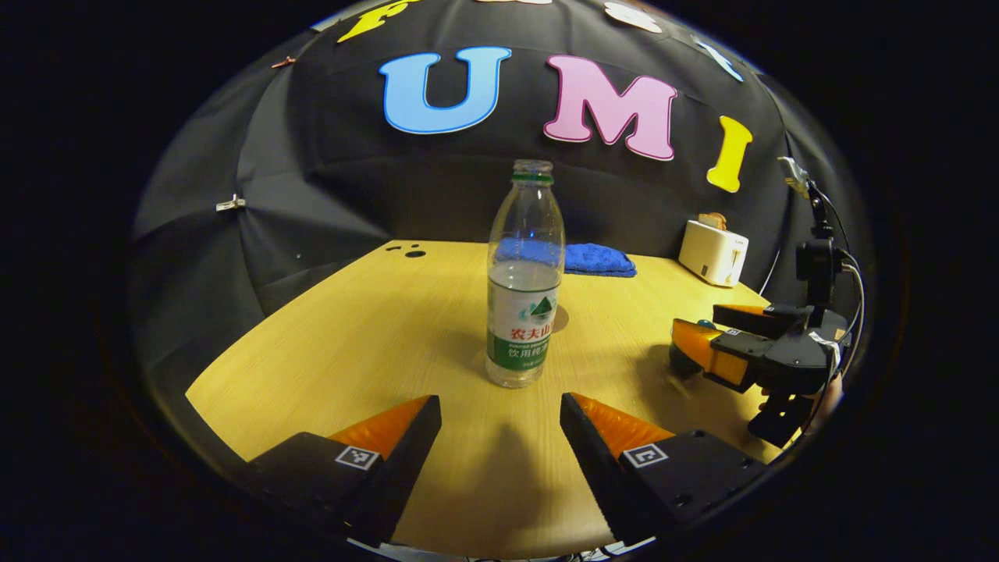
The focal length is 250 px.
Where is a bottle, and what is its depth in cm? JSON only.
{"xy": [525, 262], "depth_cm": 17.3}
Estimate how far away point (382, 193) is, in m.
0.556
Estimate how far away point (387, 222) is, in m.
0.611
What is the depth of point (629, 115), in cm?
39.1
